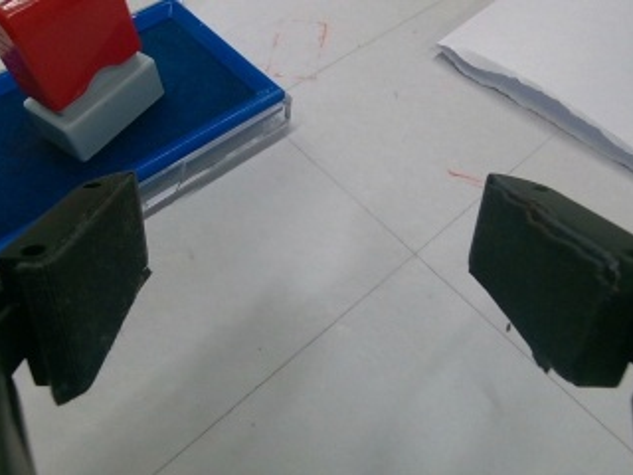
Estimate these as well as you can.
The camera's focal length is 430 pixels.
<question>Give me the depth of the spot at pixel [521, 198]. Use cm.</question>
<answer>Approximately 8.9 cm</answer>
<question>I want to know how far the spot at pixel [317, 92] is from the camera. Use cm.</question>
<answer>Approximately 19.2 cm</answer>
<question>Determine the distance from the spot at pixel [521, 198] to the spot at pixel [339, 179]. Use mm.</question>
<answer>Approximately 87 mm</answer>
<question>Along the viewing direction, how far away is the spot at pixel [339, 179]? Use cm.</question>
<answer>Approximately 16.9 cm</answer>
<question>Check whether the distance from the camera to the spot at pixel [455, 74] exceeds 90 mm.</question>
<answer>Yes</answer>
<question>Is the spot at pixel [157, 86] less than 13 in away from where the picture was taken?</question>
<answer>Yes</answer>
